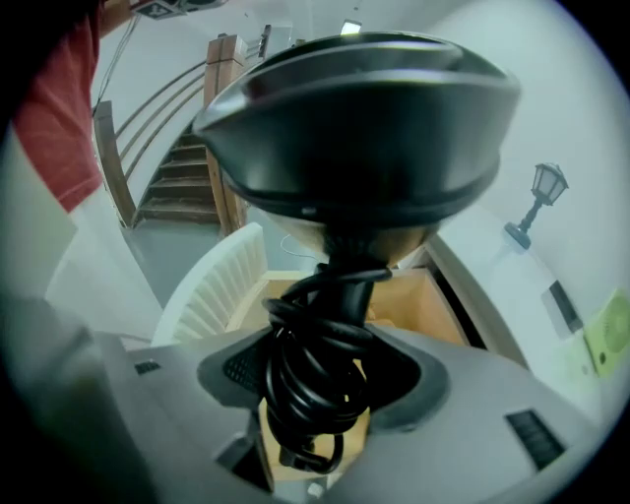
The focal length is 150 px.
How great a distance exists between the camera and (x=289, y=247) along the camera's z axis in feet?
3.821

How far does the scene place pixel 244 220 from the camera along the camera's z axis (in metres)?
1.043

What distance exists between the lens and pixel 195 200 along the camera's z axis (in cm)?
111.8

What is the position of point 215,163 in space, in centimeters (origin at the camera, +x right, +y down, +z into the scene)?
(-58.0, -47.7, 66.5)

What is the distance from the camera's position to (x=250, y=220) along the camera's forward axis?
1283 millimetres

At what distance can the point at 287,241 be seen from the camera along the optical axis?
3.946 feet

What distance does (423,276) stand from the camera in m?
0.232

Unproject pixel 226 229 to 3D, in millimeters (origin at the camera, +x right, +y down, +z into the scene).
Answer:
(-678, -139, 992)

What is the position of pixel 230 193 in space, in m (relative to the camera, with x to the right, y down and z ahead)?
(-0.537, -0.340, 0.802)

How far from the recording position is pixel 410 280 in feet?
0.759

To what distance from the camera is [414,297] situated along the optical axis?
0.848 feet

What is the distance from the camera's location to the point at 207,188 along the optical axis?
108.9cm
